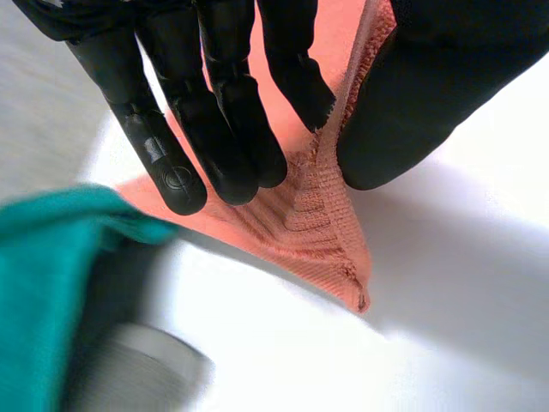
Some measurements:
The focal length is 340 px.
Q: I'd like to know the distance between pixel (33, 63) and pixel (97, 180). (Unit: meters)
A: 0.237
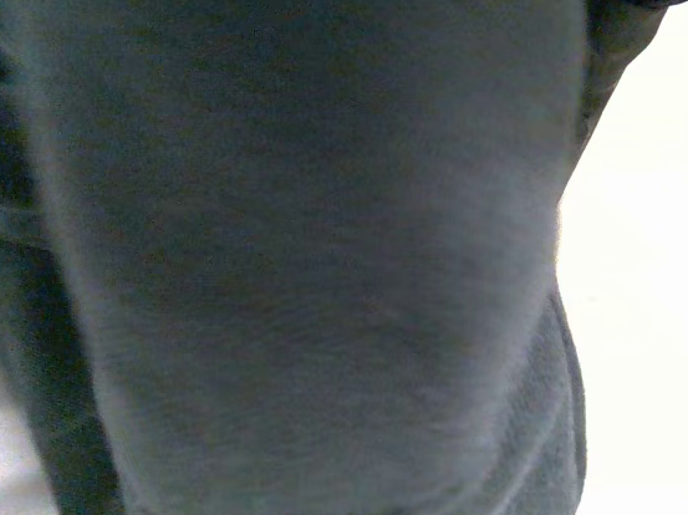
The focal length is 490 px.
Q: I'd like to know the distance between pixel (686, 81) and pixel (576, 207). (Unit: meters)
A: 0.178
